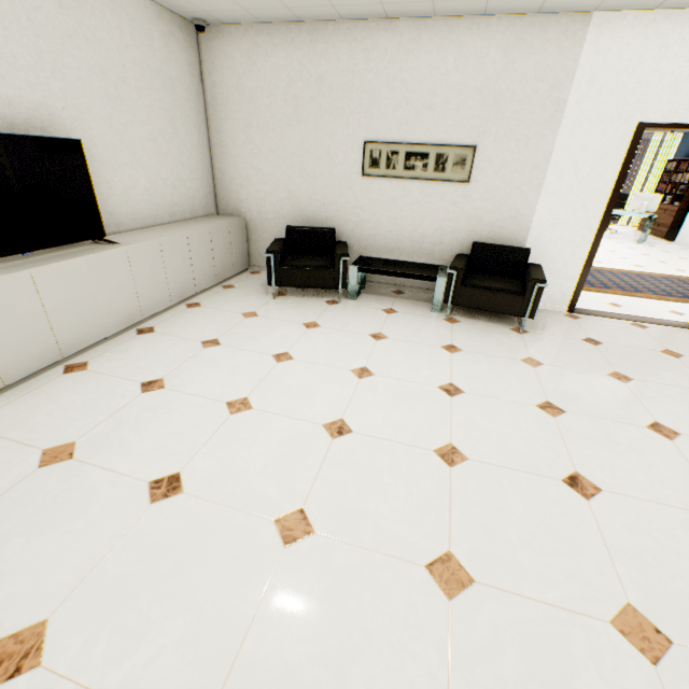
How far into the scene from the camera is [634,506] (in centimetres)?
192

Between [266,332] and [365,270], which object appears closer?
[266,332]

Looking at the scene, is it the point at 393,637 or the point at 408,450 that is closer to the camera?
the point at 393,637

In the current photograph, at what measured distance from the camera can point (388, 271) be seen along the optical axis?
4254 mm

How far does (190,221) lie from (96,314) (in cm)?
207

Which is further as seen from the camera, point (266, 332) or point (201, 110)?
point (201, 110)

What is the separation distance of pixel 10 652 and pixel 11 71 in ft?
12.2

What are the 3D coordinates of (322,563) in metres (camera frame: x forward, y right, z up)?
(1.56, -0.10, -0.99)

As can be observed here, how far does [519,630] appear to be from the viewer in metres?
1.37

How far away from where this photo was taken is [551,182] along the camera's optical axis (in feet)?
13.1

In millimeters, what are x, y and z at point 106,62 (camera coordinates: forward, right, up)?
(3293, -2279, 2691)

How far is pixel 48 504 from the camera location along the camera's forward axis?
175 cm

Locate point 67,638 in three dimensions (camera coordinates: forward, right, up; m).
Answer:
(1.28, -1.03, -1.09)

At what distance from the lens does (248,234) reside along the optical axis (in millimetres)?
5316

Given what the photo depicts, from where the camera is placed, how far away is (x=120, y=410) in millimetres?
2400

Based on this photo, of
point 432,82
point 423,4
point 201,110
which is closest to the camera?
point 423,4

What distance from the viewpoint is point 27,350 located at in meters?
2.59

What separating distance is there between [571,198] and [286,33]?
3.86 metres

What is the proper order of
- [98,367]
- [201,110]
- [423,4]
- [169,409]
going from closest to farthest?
[169,409] → [98,367] → [423,4] → [201,110]

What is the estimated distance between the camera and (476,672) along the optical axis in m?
1.25

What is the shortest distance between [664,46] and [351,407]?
14.9ft

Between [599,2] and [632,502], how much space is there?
13.9 feet

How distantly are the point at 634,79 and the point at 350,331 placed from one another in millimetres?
3800
